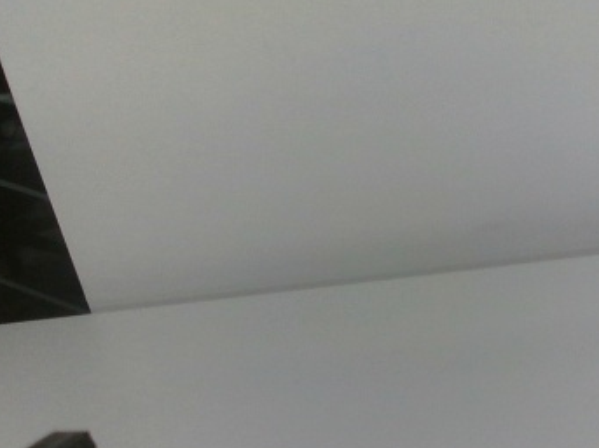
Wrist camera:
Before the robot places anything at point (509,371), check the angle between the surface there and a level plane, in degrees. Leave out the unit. 0
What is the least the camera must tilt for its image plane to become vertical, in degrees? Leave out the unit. 22
